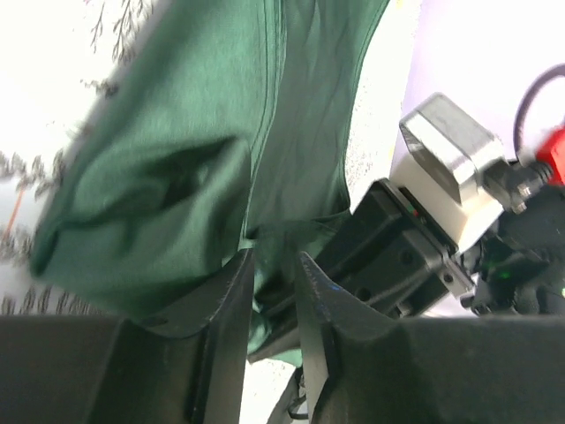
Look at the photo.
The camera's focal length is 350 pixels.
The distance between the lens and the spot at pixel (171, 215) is 104 millimeters.
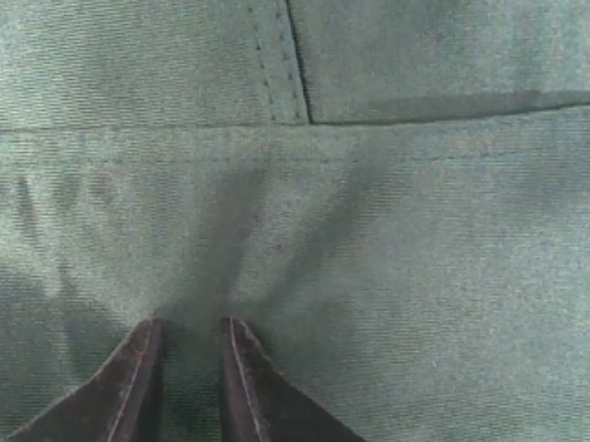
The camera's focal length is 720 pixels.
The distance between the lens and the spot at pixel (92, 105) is 134 millimeters.
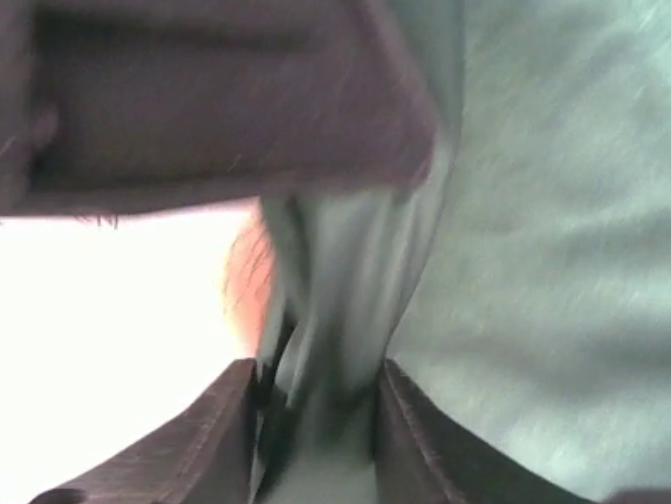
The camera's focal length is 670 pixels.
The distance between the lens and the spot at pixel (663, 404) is 154 millimeters.
